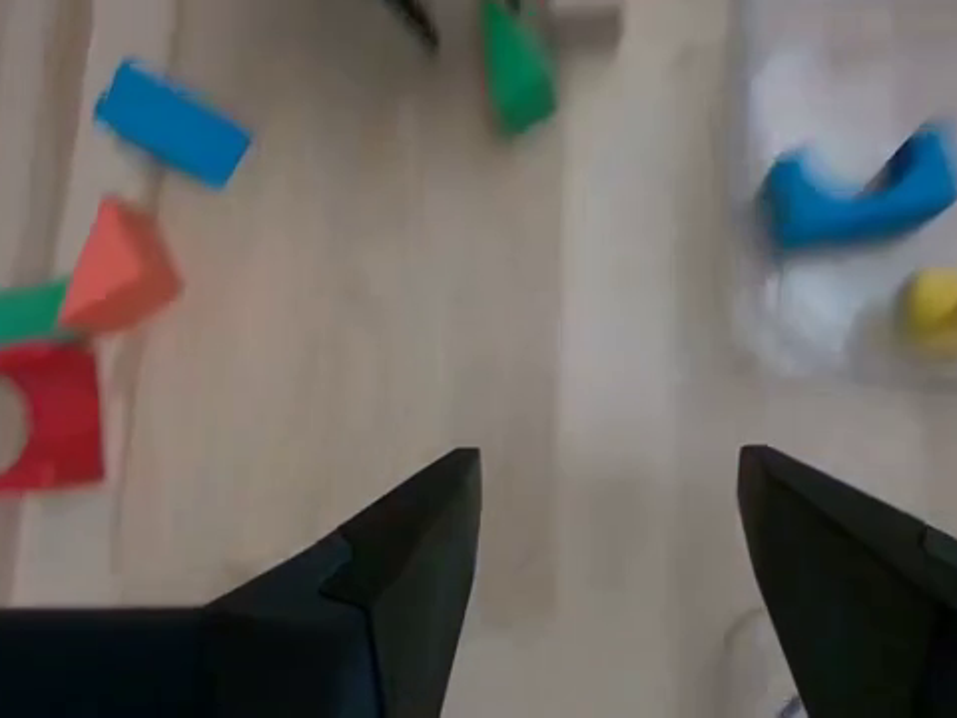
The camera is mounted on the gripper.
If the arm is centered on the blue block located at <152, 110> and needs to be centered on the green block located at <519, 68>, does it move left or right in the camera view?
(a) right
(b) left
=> a
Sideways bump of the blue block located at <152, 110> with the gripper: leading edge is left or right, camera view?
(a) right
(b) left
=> b
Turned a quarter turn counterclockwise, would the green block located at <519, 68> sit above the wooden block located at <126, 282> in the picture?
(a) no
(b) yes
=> b
